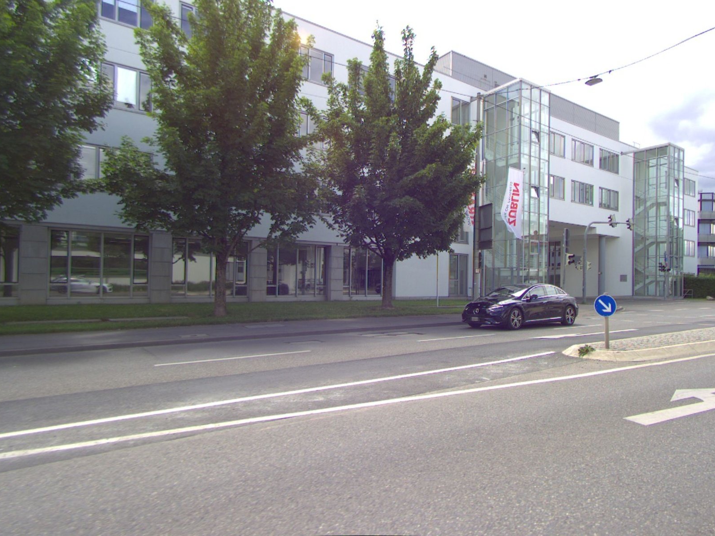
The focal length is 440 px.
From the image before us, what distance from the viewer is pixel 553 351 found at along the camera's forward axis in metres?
8.85

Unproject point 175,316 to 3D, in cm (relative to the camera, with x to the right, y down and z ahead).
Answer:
(-649, 168, 1588)

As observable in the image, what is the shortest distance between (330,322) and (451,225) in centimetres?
721

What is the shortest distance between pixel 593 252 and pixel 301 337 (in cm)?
4381

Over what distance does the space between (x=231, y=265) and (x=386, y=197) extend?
45.8 ft

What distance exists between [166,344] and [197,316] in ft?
16.2

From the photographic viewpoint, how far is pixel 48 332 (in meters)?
11.8

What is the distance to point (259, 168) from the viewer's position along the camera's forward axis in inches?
596

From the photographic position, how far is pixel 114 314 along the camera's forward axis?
51.4 ft

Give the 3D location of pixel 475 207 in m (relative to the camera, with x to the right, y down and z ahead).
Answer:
(5.49, -2.70, 20.34)

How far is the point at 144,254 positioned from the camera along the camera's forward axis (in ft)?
81.3

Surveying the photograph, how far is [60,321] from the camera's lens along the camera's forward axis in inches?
537

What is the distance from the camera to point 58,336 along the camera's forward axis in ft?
37.3

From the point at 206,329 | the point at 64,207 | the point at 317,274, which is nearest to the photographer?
the point at 206,329

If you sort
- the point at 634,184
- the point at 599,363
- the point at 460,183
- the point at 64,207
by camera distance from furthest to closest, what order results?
the point at 634,184, the point at 64,207, the point at 460,183, the point at 599,363

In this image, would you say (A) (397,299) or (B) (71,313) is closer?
(B) (71,313)

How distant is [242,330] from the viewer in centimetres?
1263

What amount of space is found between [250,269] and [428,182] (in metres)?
11.2

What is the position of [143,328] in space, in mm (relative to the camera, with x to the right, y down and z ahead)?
(-6135, 1682, 12811)

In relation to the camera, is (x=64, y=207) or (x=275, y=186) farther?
(x=64, y=207)

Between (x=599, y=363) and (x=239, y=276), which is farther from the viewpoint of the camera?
(x=239, y=276)

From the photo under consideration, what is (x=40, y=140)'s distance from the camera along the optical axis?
455 inches

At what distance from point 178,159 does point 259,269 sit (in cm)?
1160
